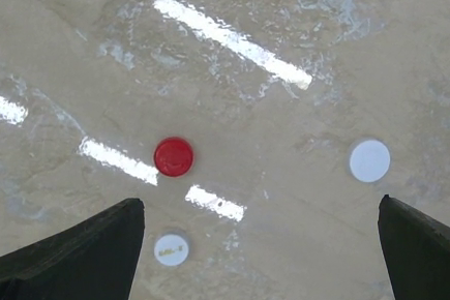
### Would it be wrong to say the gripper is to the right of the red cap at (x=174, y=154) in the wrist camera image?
no

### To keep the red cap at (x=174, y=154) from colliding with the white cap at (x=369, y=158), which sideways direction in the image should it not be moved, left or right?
right

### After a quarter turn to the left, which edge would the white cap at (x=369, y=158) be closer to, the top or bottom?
top

